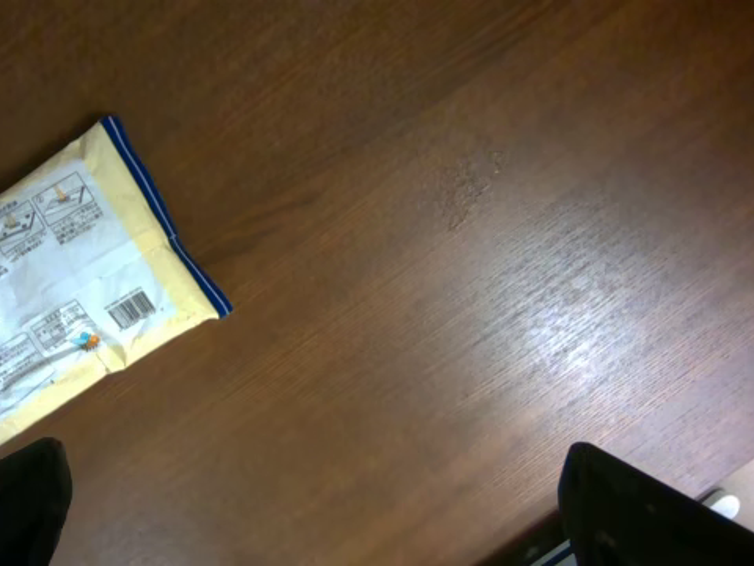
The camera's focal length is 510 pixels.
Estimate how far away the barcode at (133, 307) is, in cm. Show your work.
Real size: about 2.3 cm
Edges: (115, 318), (148, 299)
Size in the image = sqrt((148 - 115)^2 + (318 - 299)^2) = 38 px
Distance from the camera = focal length * real size / size in the image = 510 * 2.3 / 38 = 30.9 cm
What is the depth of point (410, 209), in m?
0.341
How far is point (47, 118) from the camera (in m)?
0.311
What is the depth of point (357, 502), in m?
0.382
